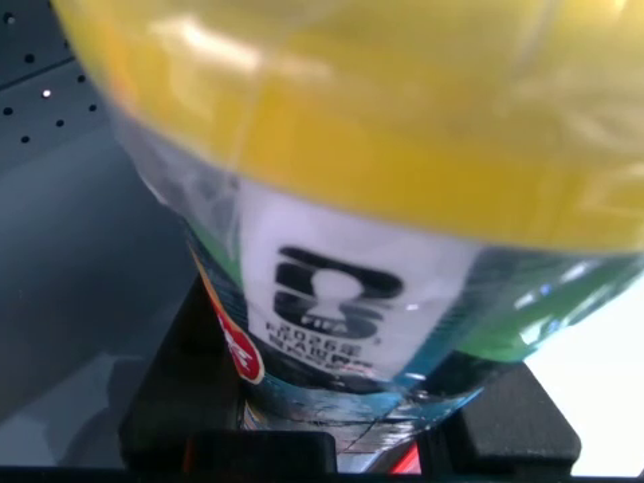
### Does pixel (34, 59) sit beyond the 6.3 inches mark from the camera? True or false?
true

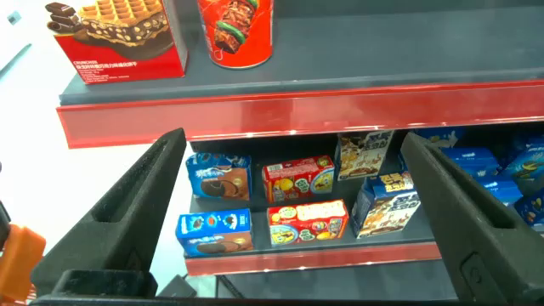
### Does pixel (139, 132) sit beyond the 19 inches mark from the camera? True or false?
false

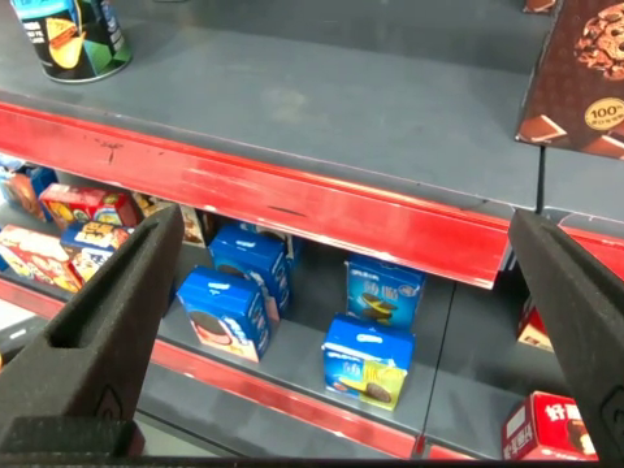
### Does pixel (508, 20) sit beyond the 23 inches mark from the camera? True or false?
false

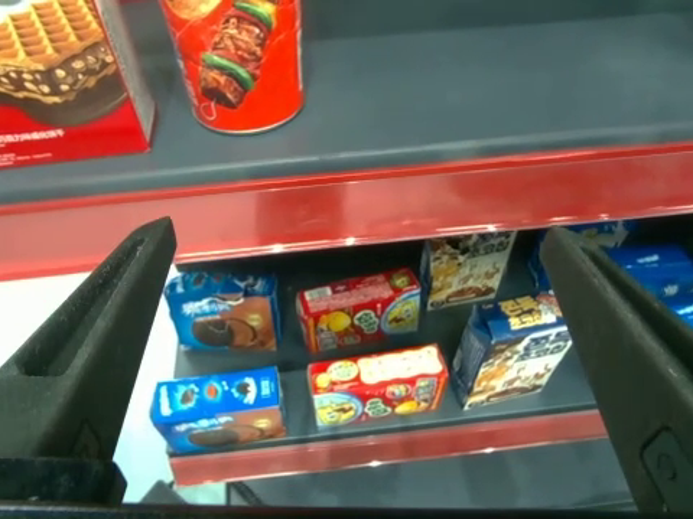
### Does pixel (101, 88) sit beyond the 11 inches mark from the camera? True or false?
false

